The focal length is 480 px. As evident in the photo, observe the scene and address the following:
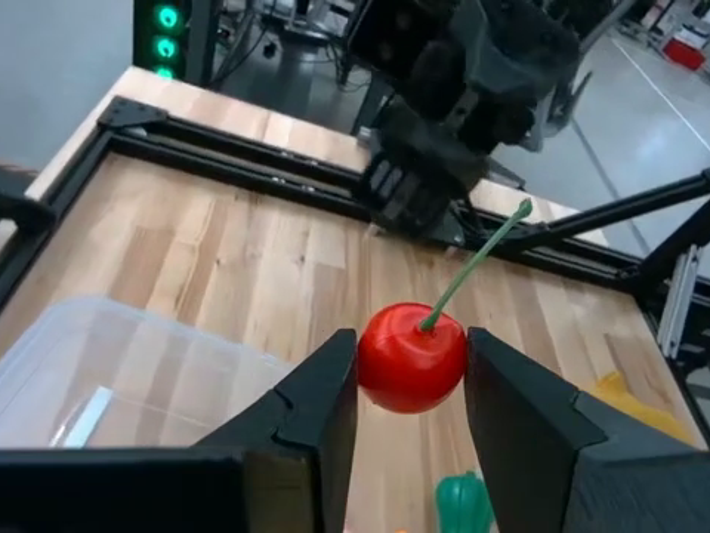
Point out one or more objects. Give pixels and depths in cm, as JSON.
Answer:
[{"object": "red cherry", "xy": [411, 356], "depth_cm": 9.4}]

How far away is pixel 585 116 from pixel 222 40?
2.728m

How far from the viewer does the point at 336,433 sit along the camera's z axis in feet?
0.246

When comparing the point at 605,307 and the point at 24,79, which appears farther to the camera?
the point at 24,79

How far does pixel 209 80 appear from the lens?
6.068 ft

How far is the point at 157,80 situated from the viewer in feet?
2.156

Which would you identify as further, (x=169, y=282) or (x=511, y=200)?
(x=511, y=200)

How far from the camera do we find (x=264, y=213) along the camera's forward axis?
55.3cm

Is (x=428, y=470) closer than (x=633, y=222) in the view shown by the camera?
Yes

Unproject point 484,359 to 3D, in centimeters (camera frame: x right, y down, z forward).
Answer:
(2.4, 1.7, 8.8)

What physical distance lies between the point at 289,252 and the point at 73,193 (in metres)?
0.214

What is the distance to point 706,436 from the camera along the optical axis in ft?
1.776

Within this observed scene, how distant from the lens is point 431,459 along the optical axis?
0.412 metres

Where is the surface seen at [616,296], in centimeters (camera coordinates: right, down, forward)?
(37.8, 4.4, 67.5)

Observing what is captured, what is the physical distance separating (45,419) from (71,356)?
50 mm

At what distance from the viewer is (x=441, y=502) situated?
1.202 ft

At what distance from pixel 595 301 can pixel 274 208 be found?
1.480ft

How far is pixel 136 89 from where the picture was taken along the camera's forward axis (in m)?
0.625
